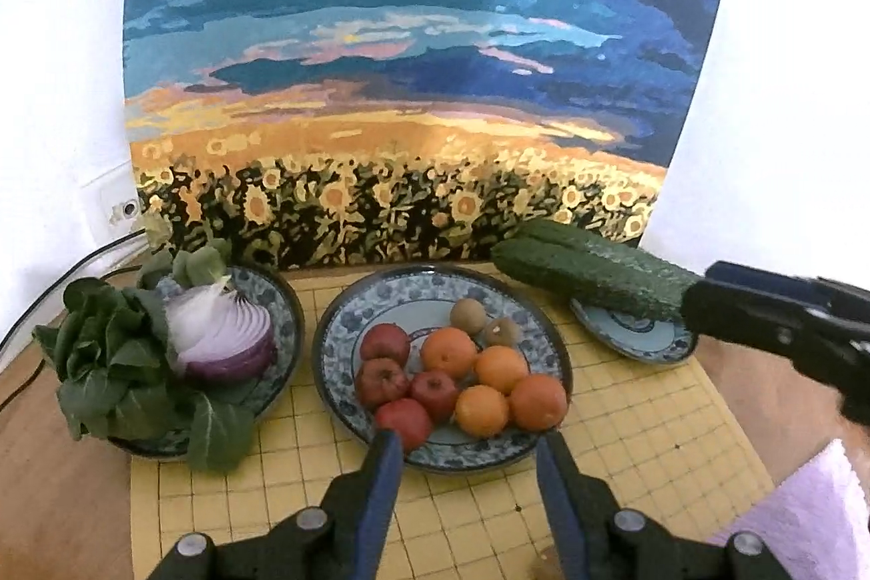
1. In a right-to-left scan of the image, is the blue patterned fruit plate at (662, 342) met after or before the midpoint?
before
2. If the picture were mirrored top-to-bottom, would the sunflower painting then sit nearer the top edge than the red apple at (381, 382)?
no
3. Would the blue patterned fruit plate at (662, 342) be cut away before the middle if you cropped the photo bit by bit from its right side?
yes
